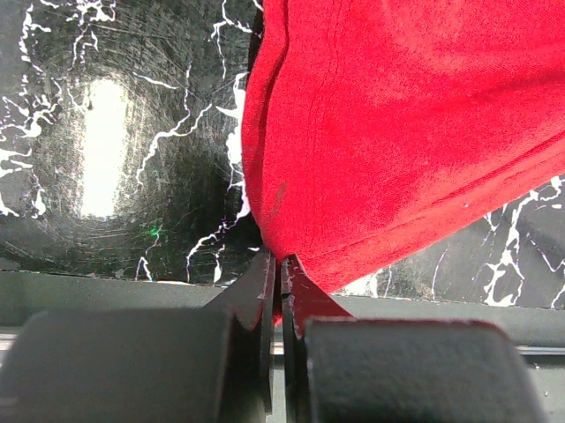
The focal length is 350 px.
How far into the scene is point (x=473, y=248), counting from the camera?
18.5 cm
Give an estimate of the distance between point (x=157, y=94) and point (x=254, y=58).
3.9 cm
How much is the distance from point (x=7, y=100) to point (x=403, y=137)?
14.8 cm
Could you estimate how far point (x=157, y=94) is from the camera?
12.6 cm
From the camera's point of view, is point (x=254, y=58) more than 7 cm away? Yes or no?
yes
